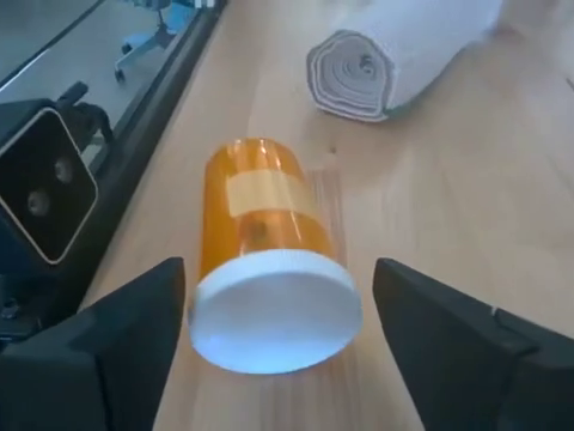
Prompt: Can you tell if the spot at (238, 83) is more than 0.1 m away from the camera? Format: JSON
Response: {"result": true}

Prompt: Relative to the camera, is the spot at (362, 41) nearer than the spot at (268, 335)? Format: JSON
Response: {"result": false}

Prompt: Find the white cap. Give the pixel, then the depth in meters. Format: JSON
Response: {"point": [276, 317], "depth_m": 0.094}

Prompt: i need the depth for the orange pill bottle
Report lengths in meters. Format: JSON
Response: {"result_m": 0.096}

